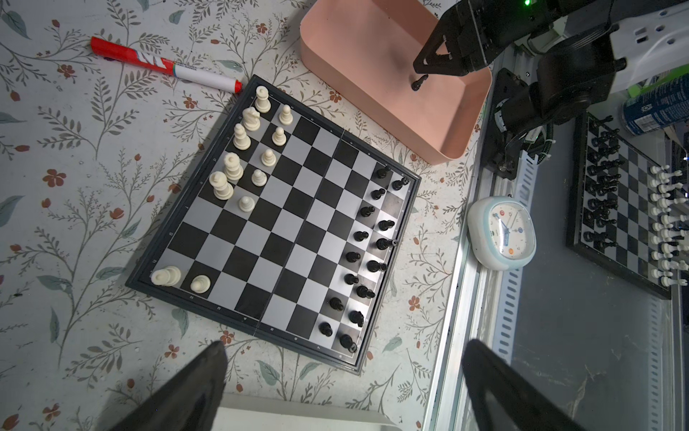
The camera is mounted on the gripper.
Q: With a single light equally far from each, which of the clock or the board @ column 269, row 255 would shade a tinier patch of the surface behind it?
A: the clock
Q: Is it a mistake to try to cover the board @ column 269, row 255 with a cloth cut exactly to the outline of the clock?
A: yes
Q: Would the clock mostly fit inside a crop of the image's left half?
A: no
